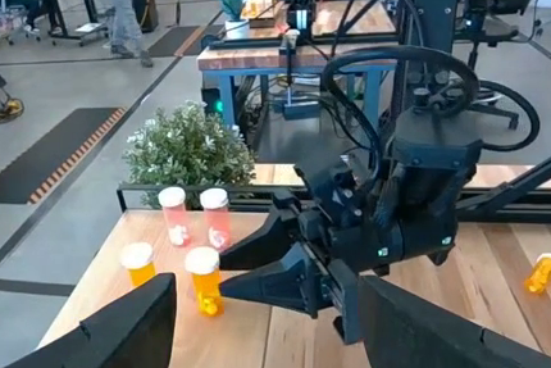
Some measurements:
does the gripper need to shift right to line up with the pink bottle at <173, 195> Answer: No
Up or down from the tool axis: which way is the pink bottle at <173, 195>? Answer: It's down in the gripper's frame.
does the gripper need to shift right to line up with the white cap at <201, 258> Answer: No
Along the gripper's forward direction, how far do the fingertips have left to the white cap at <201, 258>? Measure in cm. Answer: Roughly 21.1 cm.
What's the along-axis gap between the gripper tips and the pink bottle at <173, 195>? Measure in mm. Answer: Around 310 mm to go.
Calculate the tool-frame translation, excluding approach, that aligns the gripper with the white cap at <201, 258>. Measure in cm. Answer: You'd move 3.9 cm left and 8.7 cm down.
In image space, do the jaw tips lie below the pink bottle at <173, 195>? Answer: Yes.
